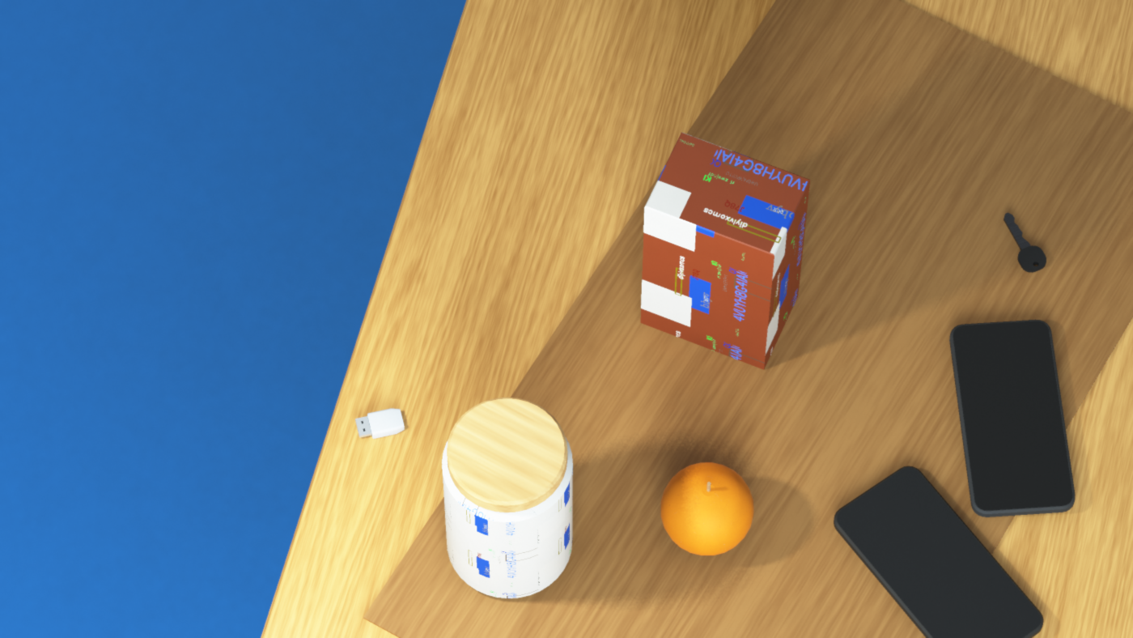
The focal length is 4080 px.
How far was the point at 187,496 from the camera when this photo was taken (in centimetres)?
368.6

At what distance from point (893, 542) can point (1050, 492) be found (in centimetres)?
11.7

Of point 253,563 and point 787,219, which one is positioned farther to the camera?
point 253,563

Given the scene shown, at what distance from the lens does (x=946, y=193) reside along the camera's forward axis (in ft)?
9.710

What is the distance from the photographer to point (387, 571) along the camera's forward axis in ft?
9.246

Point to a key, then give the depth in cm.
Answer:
(1027, 250), 293.3 cm

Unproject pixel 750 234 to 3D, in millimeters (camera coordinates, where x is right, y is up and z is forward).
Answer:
(124, 57, 2752)

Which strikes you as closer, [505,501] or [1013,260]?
[505,501]

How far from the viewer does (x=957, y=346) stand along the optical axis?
289.0cm

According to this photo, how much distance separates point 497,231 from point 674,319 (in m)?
0.156

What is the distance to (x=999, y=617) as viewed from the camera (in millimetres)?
2791

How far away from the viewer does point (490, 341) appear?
9.527 ft

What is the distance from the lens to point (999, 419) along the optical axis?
2.863 meters

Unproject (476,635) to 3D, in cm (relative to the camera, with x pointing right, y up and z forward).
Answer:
(-6.2, -21.7, 279.3)

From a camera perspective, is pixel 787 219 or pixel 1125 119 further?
pixel 1125 119

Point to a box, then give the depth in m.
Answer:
(723, 249), 2.767 m

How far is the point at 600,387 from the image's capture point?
9.462 ft

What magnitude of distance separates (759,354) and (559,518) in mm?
228

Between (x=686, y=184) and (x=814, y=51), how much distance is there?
0.287 meters
